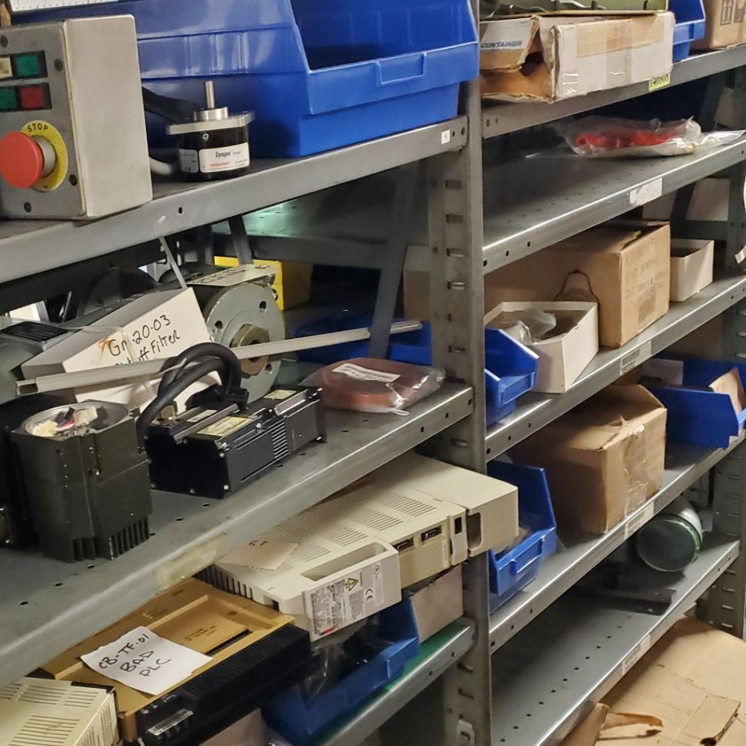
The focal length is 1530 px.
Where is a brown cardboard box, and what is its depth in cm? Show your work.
Pixel: (572, 54)
Edge pixels: (480, 63), (671, 44)
Size in pixels = sqrt((671 - 480)**2 + (63 - 44)**2) = 192 px
Physical size ~ 19.9 cm
Distance from the camera = focal length * physical size / size in pixels = 1530 * 19.9 / 192 = 158.6 cm
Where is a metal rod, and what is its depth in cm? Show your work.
Pixel: (164, 362)
Edge pixels: (16, 389), (418, 326)
Size in pixels = sqrt((418 - 16)**2 + (389 - 326)**2) = 407 px
Physical size ~ 36.0 cm
Distance from the camera = focal length * physical size / size in pixels = 1530 * 36.0 / 407 = 135.3 cm
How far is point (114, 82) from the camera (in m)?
1.159
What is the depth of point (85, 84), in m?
1.139
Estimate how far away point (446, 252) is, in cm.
158.9
